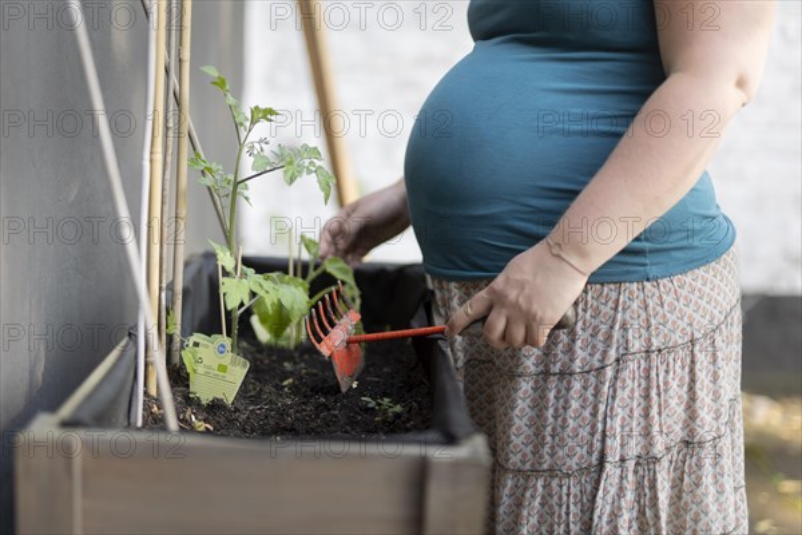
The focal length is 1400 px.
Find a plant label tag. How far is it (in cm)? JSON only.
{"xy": [213, 368], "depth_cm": 193.6}
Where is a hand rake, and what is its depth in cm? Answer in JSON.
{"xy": [349, 341], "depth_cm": 205.2}
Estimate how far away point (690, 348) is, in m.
2.002
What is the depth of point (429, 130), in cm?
204.7
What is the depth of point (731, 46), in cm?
176.5
